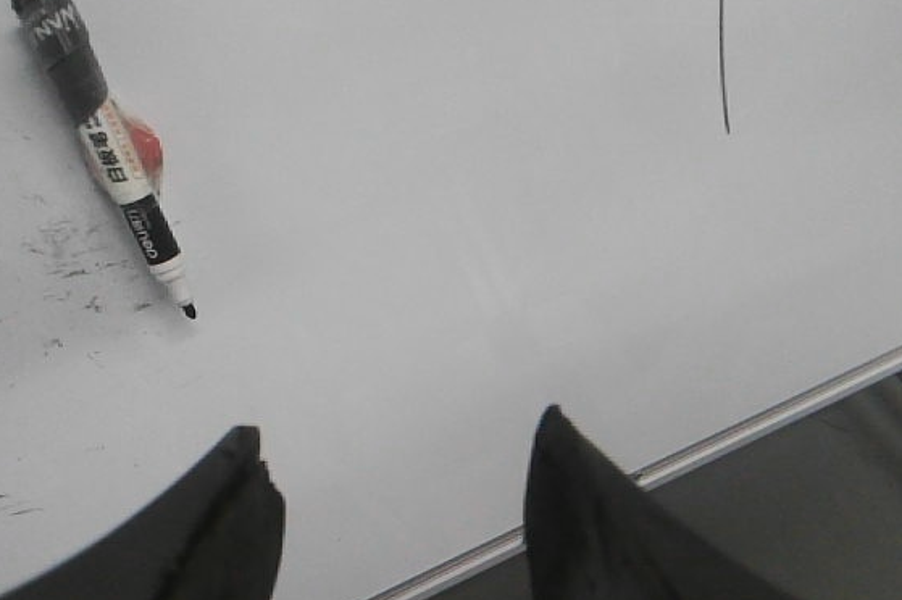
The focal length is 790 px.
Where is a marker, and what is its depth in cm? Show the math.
Location: (123, 147)
Endpoints: (89, 164), (153, 134)
Size in the image = √((153 - 89)² + (164 - 134)²) = 71 px
Real size ≈ 2.8 cm
Depth = focal length × real size / size in the image = 790 × 2.8 / 71 = 31.2 cm
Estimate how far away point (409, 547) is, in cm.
45.4
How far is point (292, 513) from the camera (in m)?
0.417
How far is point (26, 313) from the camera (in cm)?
34.1
